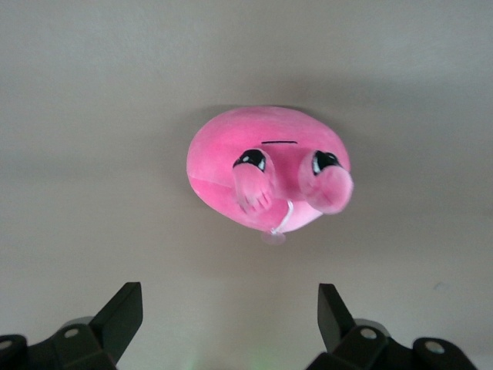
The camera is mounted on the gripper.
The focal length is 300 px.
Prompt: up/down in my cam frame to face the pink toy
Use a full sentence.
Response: In this camera frame, the fingers aim at the pink toy once they move up.

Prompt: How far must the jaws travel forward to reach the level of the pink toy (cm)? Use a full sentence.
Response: Only counting the approach direction, the pink toy is forward of the fingertip plane by 9.2 centimeters.

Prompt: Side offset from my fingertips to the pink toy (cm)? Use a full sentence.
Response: The left-right offset of the pink toy with respect to the end effector is 2.6 centimeters right.

